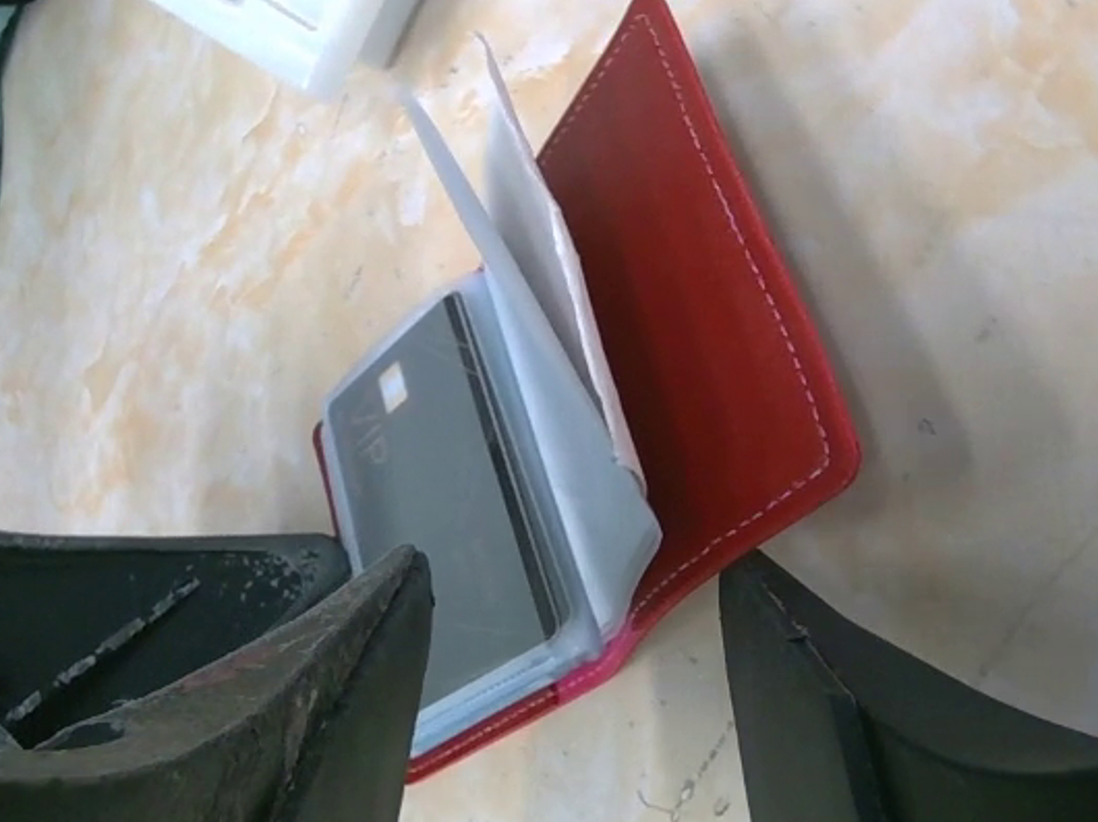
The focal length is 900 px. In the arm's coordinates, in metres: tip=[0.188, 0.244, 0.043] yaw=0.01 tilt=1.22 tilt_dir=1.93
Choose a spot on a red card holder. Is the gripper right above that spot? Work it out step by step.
Red card holder: pixel (740, 423)
Going straight down, the gripper lands at: (605, 566)
Offset right in the picture ≈ 0.023 m
Offset up in the picture ≈ 0.023 m
Picture right, in the arm's axes = (cos(yaw), sin(yaw)) = (cos(0.01), sin(0.01)) = (1.000, 0.010)
Picture up, in the arm's axes = (-sin(yaw), cos(yaw)) = (-0.010, 1.000)
Move = offset right · picture right + offset up · picture up = 0.023 · (1.000, 0.010) + 0.023 · (-0.010, 1.000) = (0.023, 0.023) m
Goal = tip + move = (0.188, 0.244) + (0.023, 0.023) = (0.211, 0.267) m
Length of the move = √(0.023² + 0.023²) = 0.033 m
Lined up (within 0.02 m)? 0.033 ≥ 0.02, so no
